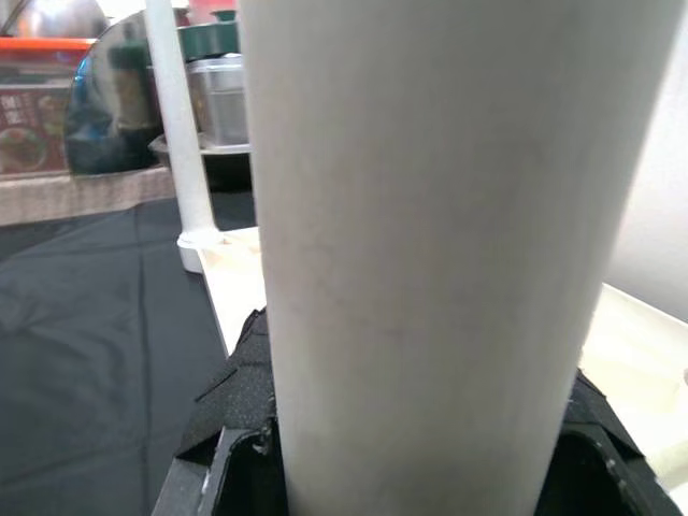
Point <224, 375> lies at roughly eight centimetres from the camera.
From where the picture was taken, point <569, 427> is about six centimetres away.
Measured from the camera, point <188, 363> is thirty-five centimetres away.
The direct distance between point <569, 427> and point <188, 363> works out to thirty-three centimetres.
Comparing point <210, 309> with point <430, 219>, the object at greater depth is point <210, 309>.
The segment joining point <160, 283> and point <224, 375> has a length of forty-three centimetres.
